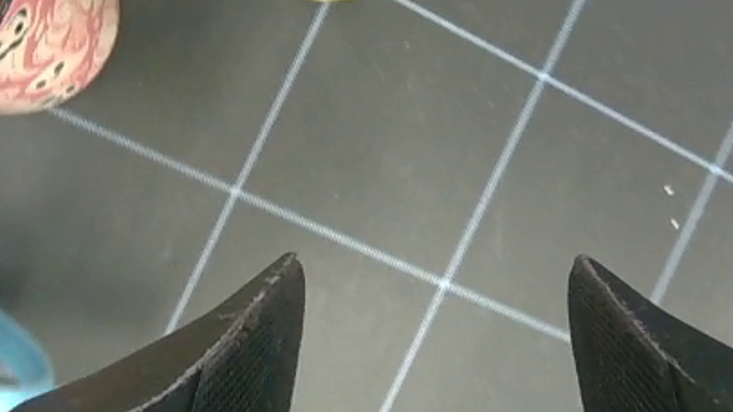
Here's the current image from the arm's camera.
Assuming grippers parked at each side edge of the image and the closer one picks things up, will the right gripper pick up the pink mug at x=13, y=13? -> No.
Relative to the pink mug, is a leftward gripper move in the camera view a move toward or away from it? -> Toward.
